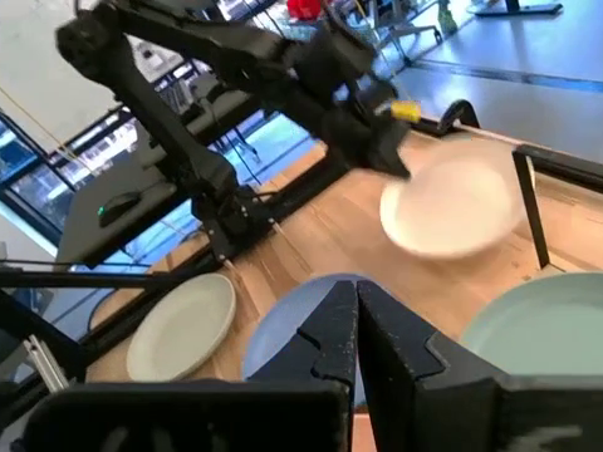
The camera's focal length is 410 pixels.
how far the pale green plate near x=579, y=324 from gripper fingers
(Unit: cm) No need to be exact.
30 centimetres.
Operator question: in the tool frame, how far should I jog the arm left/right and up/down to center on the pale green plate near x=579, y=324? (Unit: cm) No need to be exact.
Right 20 centimetres, then down 13 centimetres.
